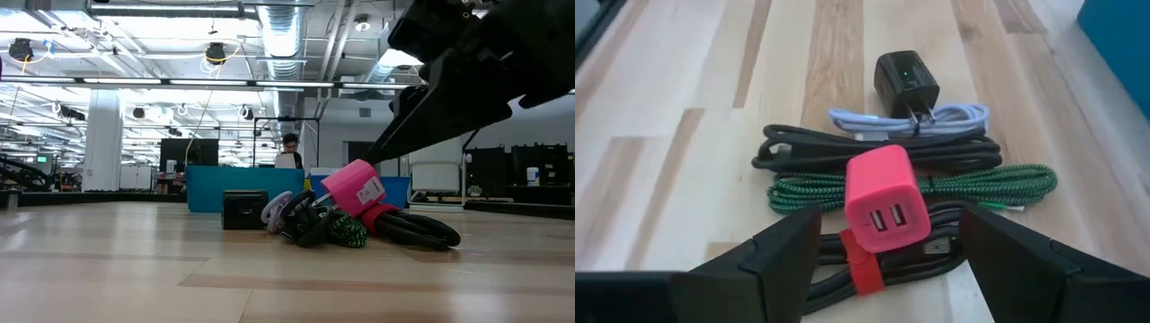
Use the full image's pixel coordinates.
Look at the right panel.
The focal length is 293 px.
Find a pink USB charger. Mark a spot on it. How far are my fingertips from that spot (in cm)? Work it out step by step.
Where the fingertips would meet: at (893, 213), depth ≈ 10.9 cm
Pink USB charger: at (887, 206), depth ≈ 12.3 cm
Forward = object depth − fingertip depth = 12.3 − 10.9 = 1.4 cm
Right of the fingertips ≈ -0.1 cm
Down from the fingertips ≈ 0.0 cm
Straight-line distance = √(forward² + right² + down²) = √(1.4² + (-0.1)² + 0.0²) = 1.4 cm
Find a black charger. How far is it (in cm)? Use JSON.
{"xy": [907, 82], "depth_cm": 19.0}
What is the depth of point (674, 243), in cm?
16.6
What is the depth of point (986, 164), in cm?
17.6
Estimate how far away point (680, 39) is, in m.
0.26
